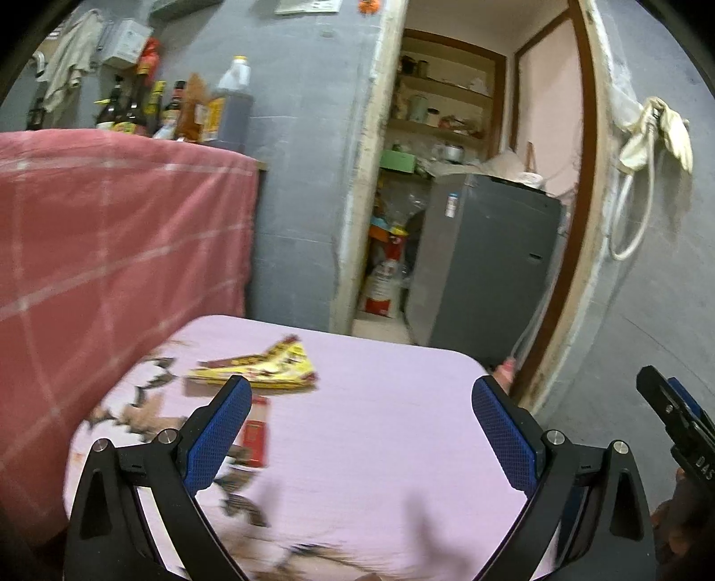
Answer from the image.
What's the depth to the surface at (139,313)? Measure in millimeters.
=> 247 mm.
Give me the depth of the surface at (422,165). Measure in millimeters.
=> 1585 mm.
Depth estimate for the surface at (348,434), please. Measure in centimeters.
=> 23.0 cm.
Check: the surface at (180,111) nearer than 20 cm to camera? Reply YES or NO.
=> NO.
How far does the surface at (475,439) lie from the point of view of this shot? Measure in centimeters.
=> 23.5 cm.
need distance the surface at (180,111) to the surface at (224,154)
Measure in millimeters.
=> 220 mm.
